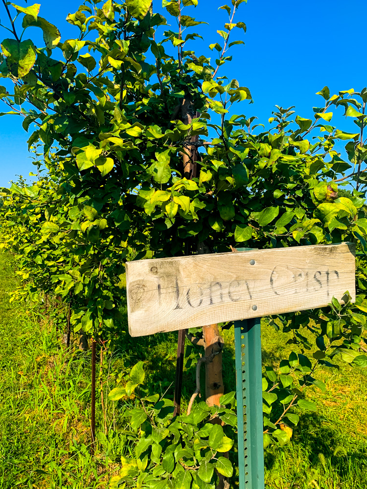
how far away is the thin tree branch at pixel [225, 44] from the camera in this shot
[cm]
Approximately 114.0cm

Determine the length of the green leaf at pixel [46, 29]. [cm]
Approximately 8.6cm

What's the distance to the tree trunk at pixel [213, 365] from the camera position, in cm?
Approximately 130.7cm

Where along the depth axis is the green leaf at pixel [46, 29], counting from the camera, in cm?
Approximately 80.0cm

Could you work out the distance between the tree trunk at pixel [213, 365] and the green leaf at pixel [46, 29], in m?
Approximately 1.037m

